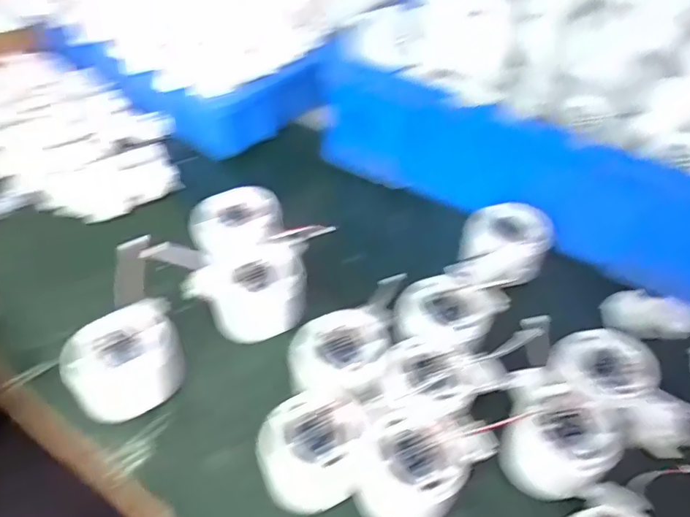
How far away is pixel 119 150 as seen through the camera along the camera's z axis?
0.59 m

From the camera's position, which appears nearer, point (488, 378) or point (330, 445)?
point (330, 445)

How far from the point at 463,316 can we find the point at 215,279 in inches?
7.74

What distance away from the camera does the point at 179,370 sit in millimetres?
403

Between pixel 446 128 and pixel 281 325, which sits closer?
pixel 281 325

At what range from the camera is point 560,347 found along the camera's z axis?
1.276ft

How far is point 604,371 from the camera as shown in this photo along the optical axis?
37.7cm

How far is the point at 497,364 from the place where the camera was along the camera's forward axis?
15.85 inches

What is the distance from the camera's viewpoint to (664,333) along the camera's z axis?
1.488 feet

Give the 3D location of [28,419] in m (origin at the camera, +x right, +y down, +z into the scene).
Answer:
(-0.218, 0.111, 0.387)

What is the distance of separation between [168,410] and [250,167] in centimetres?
33.8

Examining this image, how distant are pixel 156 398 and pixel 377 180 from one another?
1.020 feet

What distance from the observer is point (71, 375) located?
14.50 inches

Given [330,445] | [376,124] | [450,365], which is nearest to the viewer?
[330,445]

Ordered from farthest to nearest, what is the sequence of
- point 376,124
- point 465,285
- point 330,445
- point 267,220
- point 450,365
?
point 376,124
point 267,220
point 465,285
point 450,365
point 330,445

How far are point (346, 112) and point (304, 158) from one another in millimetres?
108

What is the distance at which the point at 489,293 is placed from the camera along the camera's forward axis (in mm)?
427

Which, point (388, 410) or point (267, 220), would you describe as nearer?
point (388, 410)

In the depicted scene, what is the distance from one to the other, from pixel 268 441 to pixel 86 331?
0.15m

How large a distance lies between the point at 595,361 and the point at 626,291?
0.375 ft

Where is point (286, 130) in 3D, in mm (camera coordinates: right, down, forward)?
(-68, -149, 650)

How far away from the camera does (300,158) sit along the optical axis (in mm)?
644

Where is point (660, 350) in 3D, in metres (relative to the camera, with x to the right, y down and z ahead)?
(0.256, 0.075, 0.448)
